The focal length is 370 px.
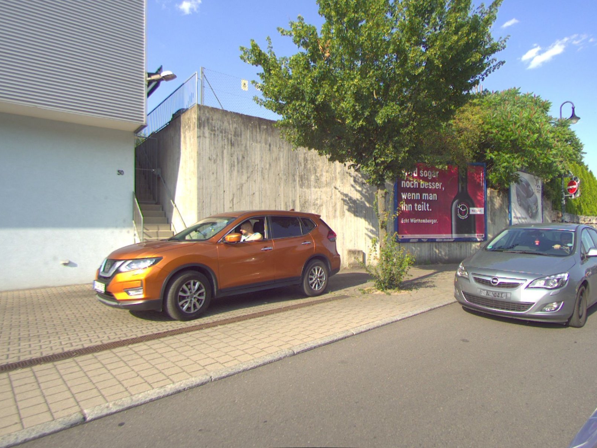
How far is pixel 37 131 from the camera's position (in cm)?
927

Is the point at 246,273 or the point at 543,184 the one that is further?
the point at 543,184

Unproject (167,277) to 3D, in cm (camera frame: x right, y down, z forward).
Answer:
(-198, 77, 573)

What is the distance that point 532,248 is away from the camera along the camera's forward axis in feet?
22.6

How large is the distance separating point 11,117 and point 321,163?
795 cm

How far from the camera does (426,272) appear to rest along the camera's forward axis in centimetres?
1031

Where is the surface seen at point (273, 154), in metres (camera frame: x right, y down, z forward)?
(-0.74, -1.98, 10.91)

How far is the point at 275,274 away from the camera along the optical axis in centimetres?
662

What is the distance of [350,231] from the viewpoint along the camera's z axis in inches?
471

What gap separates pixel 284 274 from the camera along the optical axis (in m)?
6.80

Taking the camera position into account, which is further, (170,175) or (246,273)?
(170,175)

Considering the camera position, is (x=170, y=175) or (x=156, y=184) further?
(x=156, y=184)

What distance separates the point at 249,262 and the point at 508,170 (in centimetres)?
1098

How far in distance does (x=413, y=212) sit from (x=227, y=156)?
254 inches

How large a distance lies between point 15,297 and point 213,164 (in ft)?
16.4

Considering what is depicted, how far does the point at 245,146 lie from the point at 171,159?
243 cm

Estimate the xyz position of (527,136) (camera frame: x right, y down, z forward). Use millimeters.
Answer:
(7224, -2670, 11358)

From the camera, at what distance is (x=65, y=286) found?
9.25m

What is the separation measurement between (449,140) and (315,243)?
24.0 feet

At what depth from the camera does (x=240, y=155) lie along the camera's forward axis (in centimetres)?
1030

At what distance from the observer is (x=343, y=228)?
1192 centimetres

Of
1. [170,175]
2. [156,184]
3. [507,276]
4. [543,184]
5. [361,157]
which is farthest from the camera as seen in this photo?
[543,184]

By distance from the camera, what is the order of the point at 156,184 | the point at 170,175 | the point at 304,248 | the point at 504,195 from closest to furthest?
1. the point at 304,248
2. the point at 170,175
3. the point at 156,184
4. the point at 504,195
